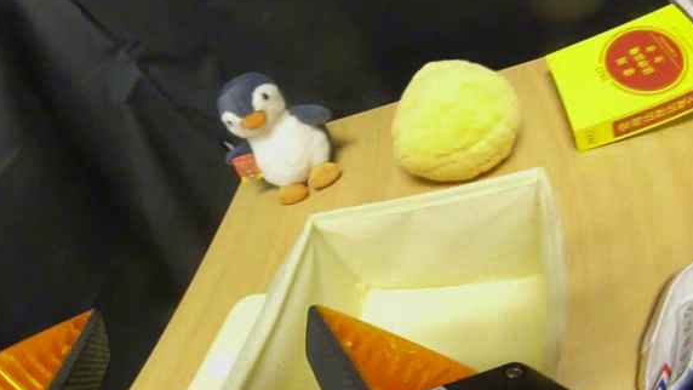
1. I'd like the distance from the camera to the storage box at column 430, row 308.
38 cm
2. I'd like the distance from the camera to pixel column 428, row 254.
34 cm
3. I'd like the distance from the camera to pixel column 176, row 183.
100 cm
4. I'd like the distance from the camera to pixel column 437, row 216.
30 cm
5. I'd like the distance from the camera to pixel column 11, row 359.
8 cm
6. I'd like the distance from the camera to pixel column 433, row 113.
44 cm
